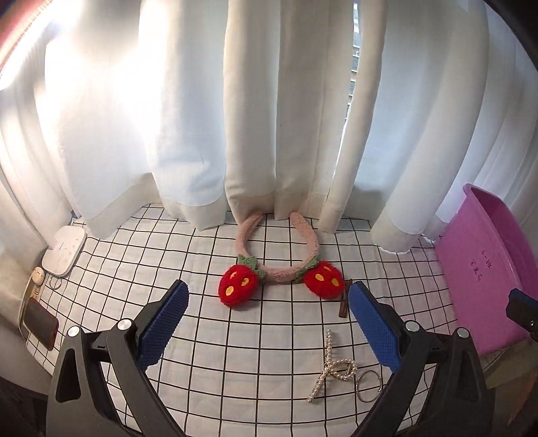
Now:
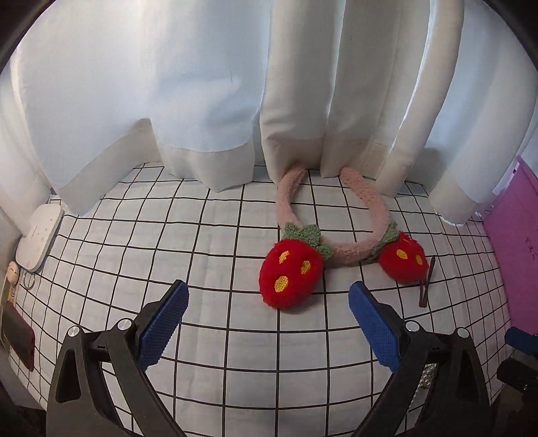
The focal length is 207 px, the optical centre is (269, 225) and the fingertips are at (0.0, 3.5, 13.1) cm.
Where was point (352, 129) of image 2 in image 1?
[292, 186]
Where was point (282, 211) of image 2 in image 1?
[238, 246]
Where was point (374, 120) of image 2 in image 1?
[309, 178]
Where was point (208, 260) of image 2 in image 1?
[191, 275]
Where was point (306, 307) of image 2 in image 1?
[249, 308]
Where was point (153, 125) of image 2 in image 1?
[155, 180]
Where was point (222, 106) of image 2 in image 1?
[200, 178]
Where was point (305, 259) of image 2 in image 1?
[245, 277]
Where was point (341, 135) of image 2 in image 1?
[284, 191]
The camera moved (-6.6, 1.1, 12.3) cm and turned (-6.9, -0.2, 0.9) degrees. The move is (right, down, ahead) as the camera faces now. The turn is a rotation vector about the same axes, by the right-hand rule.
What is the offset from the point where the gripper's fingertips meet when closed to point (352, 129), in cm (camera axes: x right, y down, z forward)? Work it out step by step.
Same point in image 1: (292, 186)
Lens distortion: too large to triangulate
Depth ≈ 23.3 cm
Right of the camera ≈ 10.8 cm
Down from the camera ≈ -12.5 cm
From the fingertips = (right, down, depth) − fingertips = (10.8, -12.5, 23.3) − (0.0, 3.5, 13.1) = (10.8, -16.0, 10.2) cm
Between the fingers? no
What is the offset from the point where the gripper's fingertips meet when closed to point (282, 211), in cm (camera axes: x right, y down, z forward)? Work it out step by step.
Same point in image 1: (238, 246)
Lens distortion: small
Without the rotation = (238, 246) rotated by (6.9, 0.2, -0.9) degrees = (239, 221)
Parallax in x = 239 − 282 = -43 px
Pixels from centre = 239 − 269 = -30 px
Depth = (focal length × move right − pixels from centre × move ahead) ÷ parallax = (207 × (-6.6) − (-30) × 12.3) ÷ (-43) = (-1366.2 − (-369)) ÷ (-43) = -997.2 ÷ (-43) = 23.2 cm
Right of the camera = (x − centre x) × depth ÷ focal length = (282 − 269) × 23.2 ÷ 207 = 1.5 cm
Down from the camera = (y − centre y) × depth ÷ focal length = (211 − 225) × 23.2 ÷ 207 = -1.6 cm
From the fingertips = (right, down, depth) − fingertips = (1.5, -1.6, 23.2) − (0.0, 3.5, 13.1) = (1.5, -5.1, 10.1) cm
Between the fingers? no
